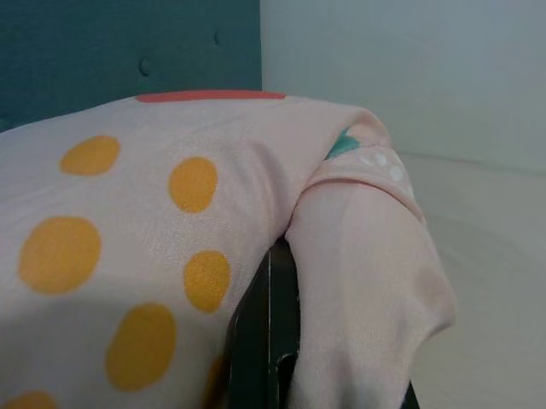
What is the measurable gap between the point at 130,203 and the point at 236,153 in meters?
0.029

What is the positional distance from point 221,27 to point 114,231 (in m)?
0.694

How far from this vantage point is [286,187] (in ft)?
0.313

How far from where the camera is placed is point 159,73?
1.699ft

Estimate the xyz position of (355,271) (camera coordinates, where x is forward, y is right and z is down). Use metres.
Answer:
(0.077, 0.018, 0.016)

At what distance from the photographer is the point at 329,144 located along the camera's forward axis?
111 millimetres

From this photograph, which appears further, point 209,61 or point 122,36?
point 209,61

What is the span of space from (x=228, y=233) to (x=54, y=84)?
39.0 cm

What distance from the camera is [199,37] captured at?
23.54 inches

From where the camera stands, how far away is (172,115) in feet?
0.295

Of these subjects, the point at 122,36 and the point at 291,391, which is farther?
the point at 122,36

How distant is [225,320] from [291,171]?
0.044 metres

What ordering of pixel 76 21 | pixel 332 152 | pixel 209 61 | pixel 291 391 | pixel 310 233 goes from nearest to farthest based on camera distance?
pixel 291 391
pixel 310 233
pixel 332 152
pixel 76 21
pixel 209 61

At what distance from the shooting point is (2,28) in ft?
1.025

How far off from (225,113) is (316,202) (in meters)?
0.036

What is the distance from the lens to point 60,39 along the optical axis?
14.29 inches

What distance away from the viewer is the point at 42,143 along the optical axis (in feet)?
0.258

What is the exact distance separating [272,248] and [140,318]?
38 mm

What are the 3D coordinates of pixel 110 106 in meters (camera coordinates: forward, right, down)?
(0.092, -0.044, -0.026)

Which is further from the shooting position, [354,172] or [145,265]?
[354,172]

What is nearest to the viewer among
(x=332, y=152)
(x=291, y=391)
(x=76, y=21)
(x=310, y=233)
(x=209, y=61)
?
(x=291, y=391)

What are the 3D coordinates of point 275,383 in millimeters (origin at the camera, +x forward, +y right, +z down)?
(62, 0, 33)

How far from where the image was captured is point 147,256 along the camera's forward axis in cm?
6.9
